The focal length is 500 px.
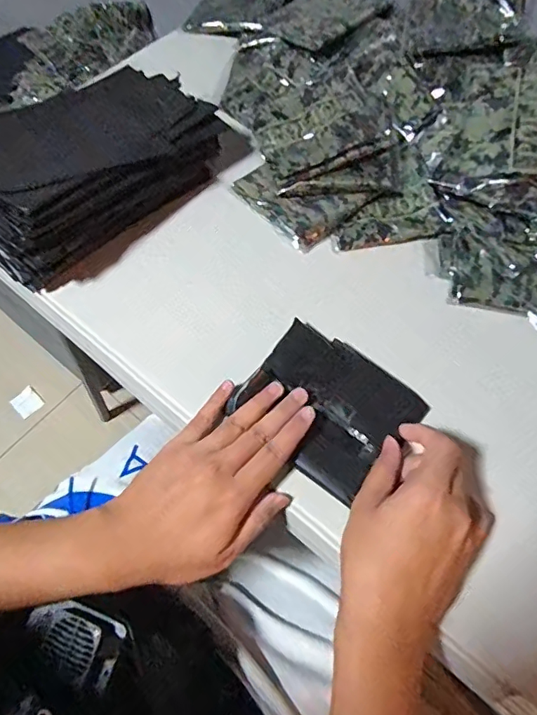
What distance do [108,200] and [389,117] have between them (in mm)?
332

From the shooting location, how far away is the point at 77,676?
354 mm

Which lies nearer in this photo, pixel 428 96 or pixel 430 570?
pixel 430 570

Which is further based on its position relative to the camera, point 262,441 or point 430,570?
point 262,441

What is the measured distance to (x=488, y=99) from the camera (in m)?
0.513

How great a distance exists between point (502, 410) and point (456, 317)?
9.9cm

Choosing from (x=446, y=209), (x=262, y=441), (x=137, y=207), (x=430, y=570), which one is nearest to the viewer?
(x=430, y=570)

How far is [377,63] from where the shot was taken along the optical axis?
1.911ft

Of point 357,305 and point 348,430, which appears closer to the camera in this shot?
point 348,430

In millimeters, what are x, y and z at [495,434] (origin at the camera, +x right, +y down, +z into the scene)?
(216, 73, 512)

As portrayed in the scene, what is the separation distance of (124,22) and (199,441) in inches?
35.87

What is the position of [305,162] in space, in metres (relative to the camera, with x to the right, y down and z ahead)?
(0.039, -0.215, 0.540)

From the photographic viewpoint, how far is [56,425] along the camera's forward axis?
1.209 m

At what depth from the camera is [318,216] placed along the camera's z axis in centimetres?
54.2

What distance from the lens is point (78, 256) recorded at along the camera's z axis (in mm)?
482

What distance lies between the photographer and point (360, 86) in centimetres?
57.4

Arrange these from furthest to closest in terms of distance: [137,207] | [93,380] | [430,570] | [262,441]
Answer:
[93,380]
[137,207]
[262,441]
[430,570]

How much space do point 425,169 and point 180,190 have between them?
27.5 centimetres

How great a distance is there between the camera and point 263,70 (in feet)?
2.047

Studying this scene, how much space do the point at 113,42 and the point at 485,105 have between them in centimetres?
75.2

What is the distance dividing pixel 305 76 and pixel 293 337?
1.217 ft

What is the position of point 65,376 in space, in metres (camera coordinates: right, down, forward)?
(-0.570, 0.050, 1.357)

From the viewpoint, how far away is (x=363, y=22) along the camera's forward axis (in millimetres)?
613
